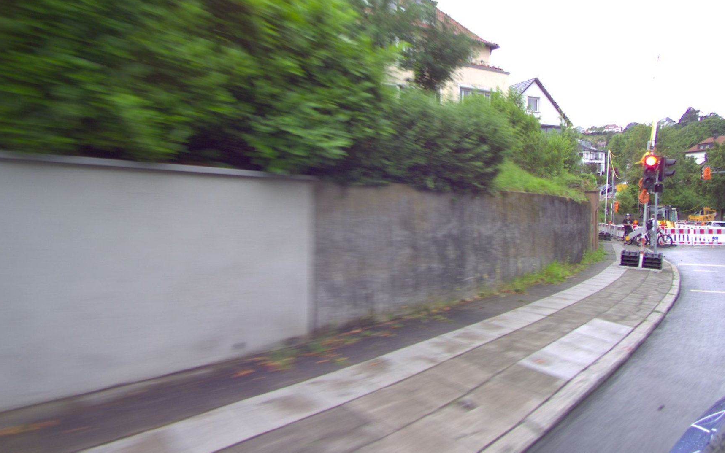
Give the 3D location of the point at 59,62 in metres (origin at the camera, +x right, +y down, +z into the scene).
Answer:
(-2.04, -1.06, 2.83)

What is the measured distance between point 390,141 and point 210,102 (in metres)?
2.54

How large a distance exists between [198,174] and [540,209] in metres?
7.72

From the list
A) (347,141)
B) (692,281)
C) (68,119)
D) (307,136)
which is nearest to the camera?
(68,119)

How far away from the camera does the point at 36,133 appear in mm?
2838

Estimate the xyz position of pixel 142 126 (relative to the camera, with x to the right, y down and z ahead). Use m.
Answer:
(-1.68, -0.73, 3.20)

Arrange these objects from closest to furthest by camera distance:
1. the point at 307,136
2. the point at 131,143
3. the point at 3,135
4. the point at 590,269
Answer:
1. the point at 3,135
2. the point at 131,143
3. the point at 307,136
4. the point at 590,269

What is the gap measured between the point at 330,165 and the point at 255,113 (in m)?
1.05

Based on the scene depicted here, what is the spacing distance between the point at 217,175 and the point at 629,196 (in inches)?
3181

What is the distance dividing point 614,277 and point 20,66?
10.6 meters

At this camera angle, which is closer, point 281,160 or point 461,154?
point 281,160

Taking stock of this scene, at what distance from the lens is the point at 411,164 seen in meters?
5.86

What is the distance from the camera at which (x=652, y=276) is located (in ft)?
32.6

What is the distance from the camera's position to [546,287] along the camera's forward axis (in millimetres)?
8129

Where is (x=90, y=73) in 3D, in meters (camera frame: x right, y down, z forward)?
(-1.84, -1.00, 2.85)

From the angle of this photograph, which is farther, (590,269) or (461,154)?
(590,269)

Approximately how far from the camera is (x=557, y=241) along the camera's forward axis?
10.1 meters

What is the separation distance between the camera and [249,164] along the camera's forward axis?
14.5 feet

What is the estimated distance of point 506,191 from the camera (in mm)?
7922

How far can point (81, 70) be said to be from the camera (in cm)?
289

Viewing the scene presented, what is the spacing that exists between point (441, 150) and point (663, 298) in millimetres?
4993

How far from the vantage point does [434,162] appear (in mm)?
5833

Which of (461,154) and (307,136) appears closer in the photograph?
(307,136)
